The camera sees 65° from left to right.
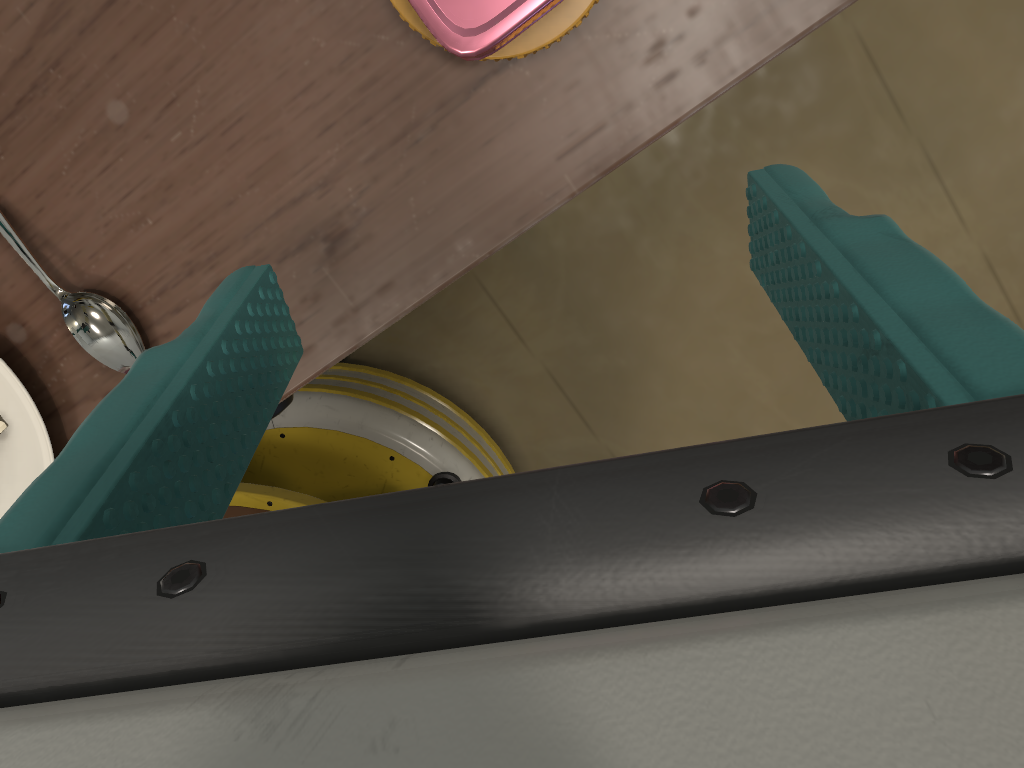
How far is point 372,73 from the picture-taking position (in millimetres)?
324

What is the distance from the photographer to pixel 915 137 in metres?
1.050

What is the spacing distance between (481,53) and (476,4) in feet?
0.052

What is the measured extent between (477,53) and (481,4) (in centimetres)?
1.6

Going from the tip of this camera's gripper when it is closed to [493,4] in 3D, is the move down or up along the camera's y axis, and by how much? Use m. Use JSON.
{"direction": "up", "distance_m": 0.104}

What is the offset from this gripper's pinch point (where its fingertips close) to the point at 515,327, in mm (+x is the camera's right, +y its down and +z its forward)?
(5, -58, 1012)

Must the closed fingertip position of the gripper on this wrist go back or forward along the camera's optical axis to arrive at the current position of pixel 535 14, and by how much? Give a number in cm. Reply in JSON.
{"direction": "forward", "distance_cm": 9.1}

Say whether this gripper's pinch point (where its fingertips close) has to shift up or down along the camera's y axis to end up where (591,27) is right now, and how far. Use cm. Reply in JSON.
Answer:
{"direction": "up", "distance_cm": 11.2}

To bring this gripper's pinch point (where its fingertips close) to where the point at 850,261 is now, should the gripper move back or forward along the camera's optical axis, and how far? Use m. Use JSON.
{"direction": "back", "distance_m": 0.059}

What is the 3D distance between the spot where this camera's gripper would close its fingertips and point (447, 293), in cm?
101.3

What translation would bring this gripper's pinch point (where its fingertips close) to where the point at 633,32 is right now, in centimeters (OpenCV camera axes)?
(4.7, -11.0, 12.6)

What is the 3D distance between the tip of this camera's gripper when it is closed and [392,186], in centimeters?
17.3

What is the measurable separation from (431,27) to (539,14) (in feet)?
0.126

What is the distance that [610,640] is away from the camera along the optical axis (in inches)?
2.27

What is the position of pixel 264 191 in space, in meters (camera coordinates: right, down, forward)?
(-0.107, -0.083, 0.345)

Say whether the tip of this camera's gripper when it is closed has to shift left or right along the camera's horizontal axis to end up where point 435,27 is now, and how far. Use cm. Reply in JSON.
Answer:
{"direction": "left", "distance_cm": 2.7}

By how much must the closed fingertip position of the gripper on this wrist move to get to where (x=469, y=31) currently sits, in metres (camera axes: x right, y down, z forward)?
(-0.015, -0.096, 0.094)

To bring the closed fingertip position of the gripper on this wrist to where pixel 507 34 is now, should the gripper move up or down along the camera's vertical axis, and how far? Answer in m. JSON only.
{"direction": "up", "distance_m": 0.095}

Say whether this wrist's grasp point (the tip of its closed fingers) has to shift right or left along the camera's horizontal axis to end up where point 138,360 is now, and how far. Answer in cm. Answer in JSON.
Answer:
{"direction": "left", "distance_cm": 7.0}

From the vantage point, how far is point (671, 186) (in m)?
1.101
